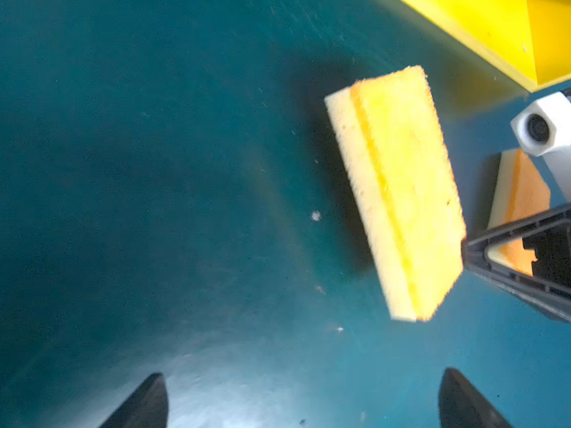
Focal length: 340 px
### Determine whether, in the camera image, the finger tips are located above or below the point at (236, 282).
Below.

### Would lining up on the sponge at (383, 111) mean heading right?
Yes.

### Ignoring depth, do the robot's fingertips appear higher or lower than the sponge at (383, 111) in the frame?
Lower.

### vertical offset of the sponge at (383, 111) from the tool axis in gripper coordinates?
Up by 40 mm.

